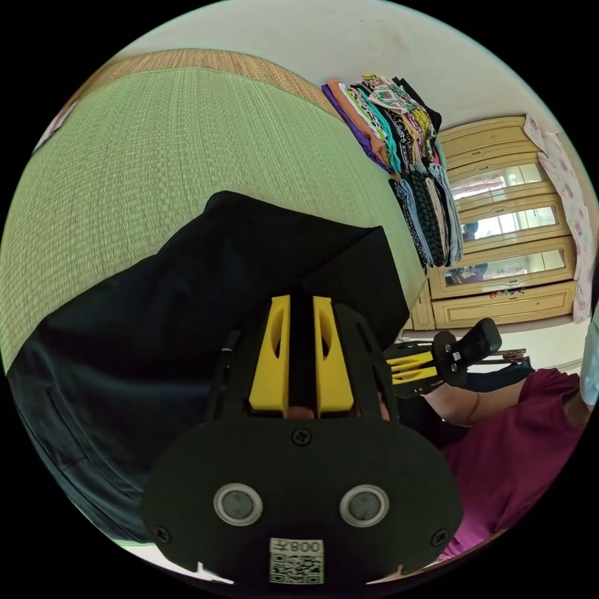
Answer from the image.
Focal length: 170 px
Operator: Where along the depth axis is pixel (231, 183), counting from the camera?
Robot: 7.5 inches
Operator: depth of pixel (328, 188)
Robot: 13.1 inches
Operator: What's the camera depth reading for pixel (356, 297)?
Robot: 12.1 inches
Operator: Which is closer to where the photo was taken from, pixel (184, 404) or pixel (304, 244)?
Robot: pixel (184, 404)
